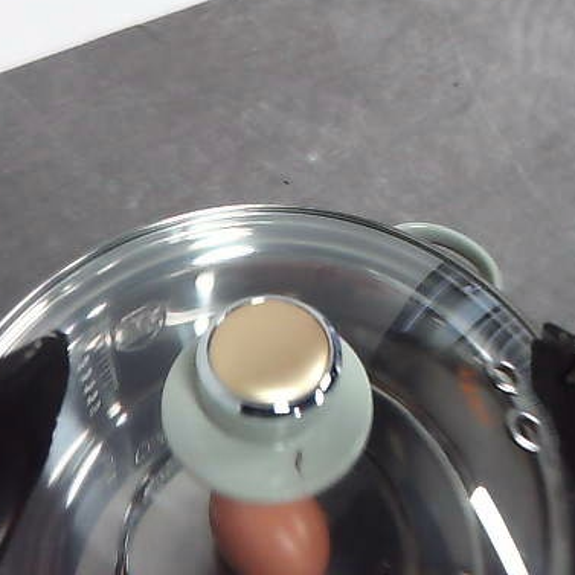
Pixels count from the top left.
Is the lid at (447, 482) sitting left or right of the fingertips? right
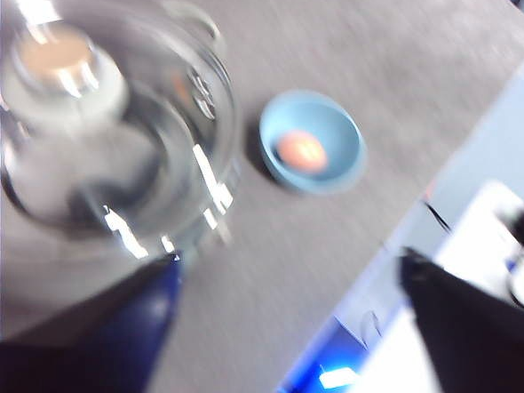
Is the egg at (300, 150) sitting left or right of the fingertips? right
